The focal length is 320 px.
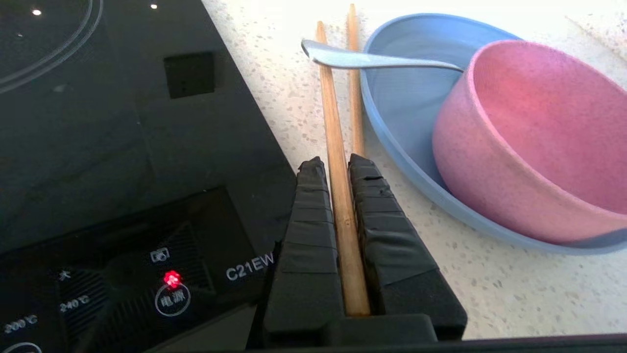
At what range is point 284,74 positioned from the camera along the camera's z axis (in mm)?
208

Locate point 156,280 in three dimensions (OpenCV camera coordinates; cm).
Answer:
(-6.1, 3.9, 12.5)

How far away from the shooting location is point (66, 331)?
0.111 metres

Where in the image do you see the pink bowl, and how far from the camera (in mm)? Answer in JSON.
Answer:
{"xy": [534, 142], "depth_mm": 201}

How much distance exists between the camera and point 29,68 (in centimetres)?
16.9

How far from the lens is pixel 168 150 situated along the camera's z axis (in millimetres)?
155

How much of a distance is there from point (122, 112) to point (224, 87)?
5.5 centimetres

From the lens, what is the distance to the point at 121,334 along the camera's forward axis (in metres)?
0.113

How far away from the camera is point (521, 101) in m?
0.200

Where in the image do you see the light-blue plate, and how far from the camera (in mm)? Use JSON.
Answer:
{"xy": [401, 98], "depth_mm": 215}

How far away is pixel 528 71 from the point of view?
0.620ft

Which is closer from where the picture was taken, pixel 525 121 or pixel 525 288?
pixel 525 288

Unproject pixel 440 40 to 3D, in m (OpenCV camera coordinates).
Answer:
(0.101, -0.110, 0.249)

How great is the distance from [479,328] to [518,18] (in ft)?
1.099

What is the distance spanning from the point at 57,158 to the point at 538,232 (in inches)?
8.64

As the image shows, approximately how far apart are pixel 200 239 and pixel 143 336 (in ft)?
0.131

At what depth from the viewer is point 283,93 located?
7.80 inches

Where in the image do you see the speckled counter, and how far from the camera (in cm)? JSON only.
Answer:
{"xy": [514, 289], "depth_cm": 15.5}

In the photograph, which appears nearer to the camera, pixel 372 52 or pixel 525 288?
pixel 525 288
